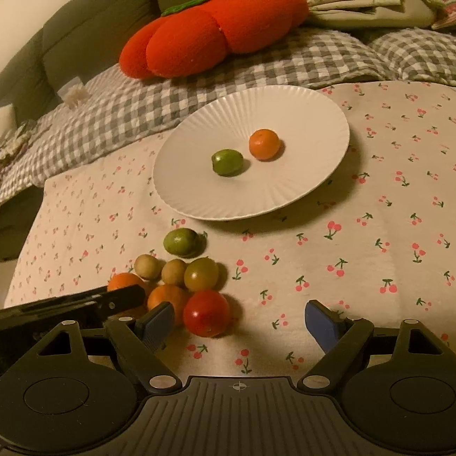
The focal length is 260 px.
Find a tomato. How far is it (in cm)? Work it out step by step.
Pixel: (207, 313)
Edge pixels: (182, 313), (231, 313)
Size in pixels = 231 - 182 = 49 px
True size ≈ 3.8 cm
Depth = focal length · true size / size in pixels = 260 · 3.8 / 49 = 20.2 cm
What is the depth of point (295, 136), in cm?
27.0
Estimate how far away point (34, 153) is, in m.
0.478
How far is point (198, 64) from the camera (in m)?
0.318
